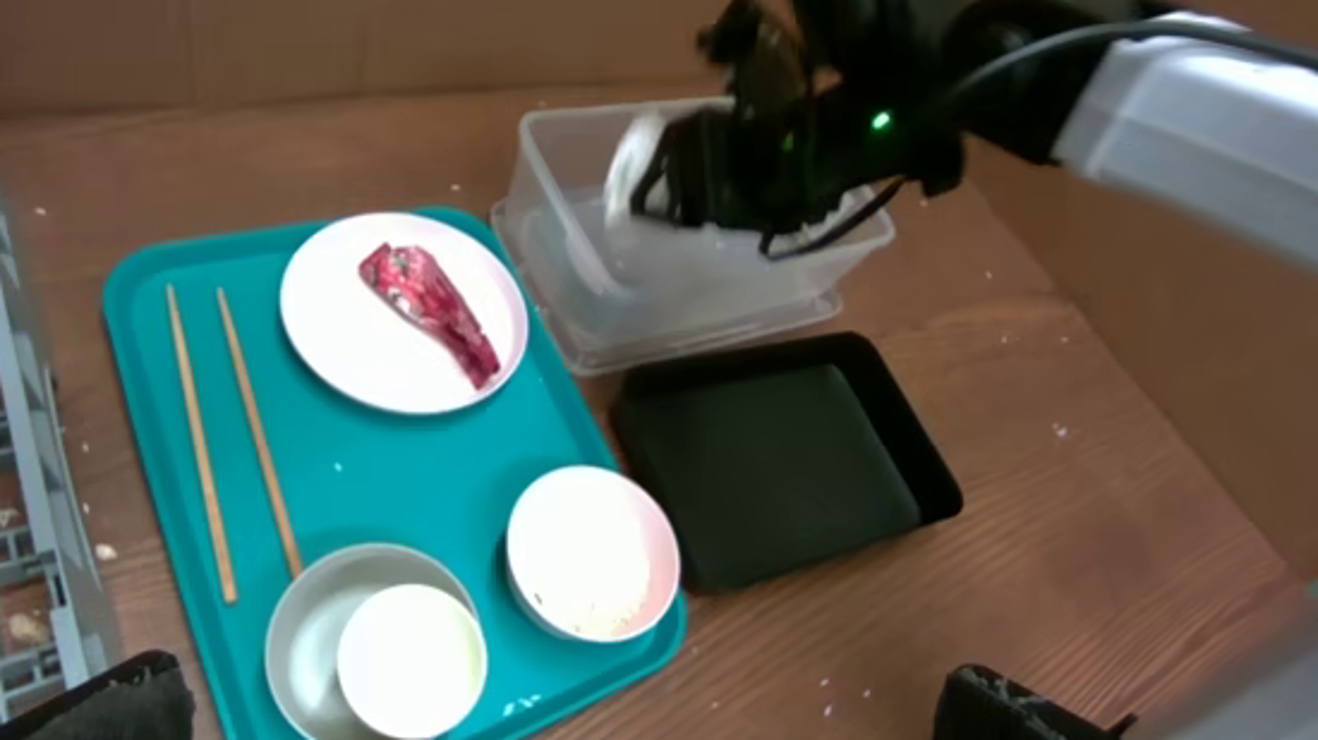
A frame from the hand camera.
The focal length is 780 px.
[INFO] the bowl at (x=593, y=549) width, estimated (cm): 11.7
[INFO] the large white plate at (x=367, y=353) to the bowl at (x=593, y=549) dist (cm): 21.9
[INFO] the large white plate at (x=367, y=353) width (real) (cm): 18.5
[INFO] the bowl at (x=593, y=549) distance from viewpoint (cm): 54.3
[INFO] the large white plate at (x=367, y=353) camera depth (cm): 57.8
